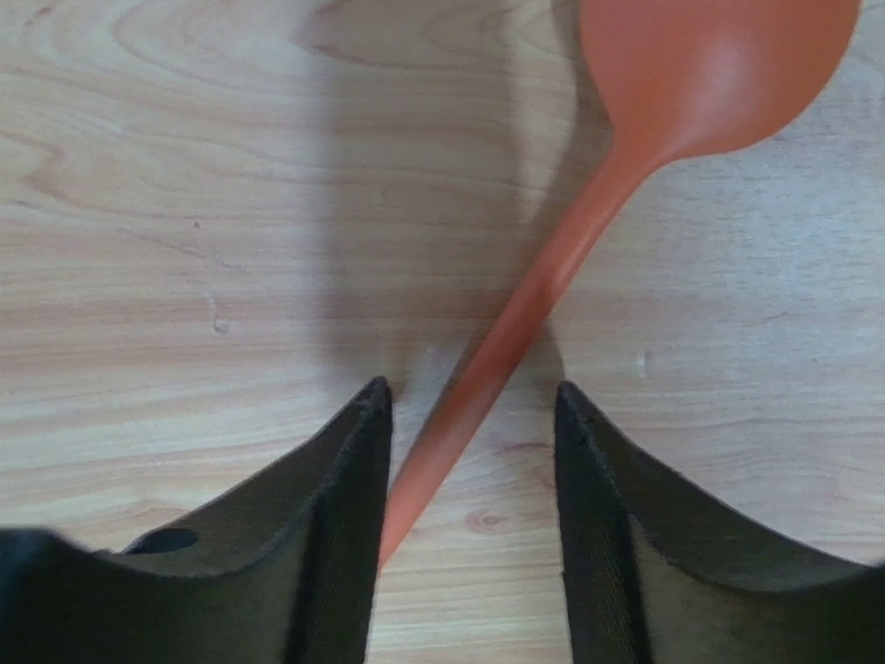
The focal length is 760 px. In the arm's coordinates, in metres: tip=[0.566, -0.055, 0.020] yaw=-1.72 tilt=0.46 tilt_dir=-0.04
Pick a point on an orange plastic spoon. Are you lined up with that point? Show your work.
Orange plastic spoon: at (701, 34)
Going straight down, the gripper lands at: (472, 399)
Gap right in the picture ≈ 0.033 m
Gap up in the picture ≈ 0.070 m
Picture right, in the arm's axes = (cos(yaw), sin(yaw)) = (cos(-1.72), sin(-1.72)) = (-0.149, -0.989)
Picture up, in the arm's axes = (-sin(yaw), cos(yaw)) = (0.989, -0.149)
Move = gap right × picture right + gap up × picture up = 0.033 × (-0.149, -0.989) + 0.070 × (0.989, -0.149) = (0.064, -0.043) m
Target = tip + move = (0.566, -0.055) + (0.064, -0.043) = (0.630, -0.098) m
Length of the move = √(0.064² + (-0.043)²) = 0.077 m
Lined up (within 0.02 m)? 0.077 ≥ 0.02, so no
